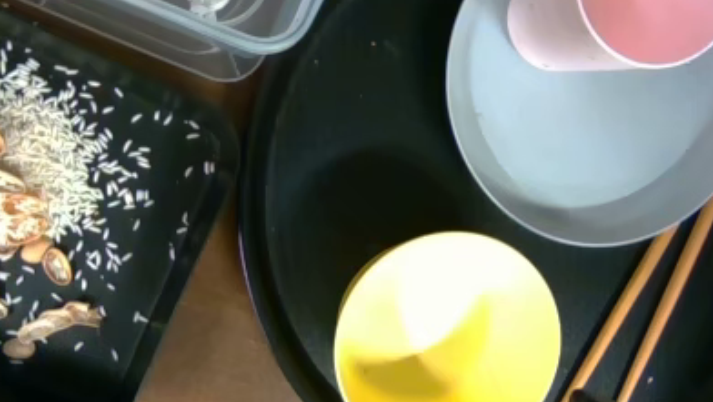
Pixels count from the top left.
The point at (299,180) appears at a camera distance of 0.330 m.
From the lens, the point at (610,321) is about 0.379 m away.
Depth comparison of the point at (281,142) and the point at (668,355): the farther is the point at (668,355).
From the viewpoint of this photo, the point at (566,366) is 0.377 m away.
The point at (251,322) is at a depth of 0.330 m.
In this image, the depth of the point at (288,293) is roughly 0.333 m.
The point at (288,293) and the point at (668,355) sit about 0.244 m from each other.
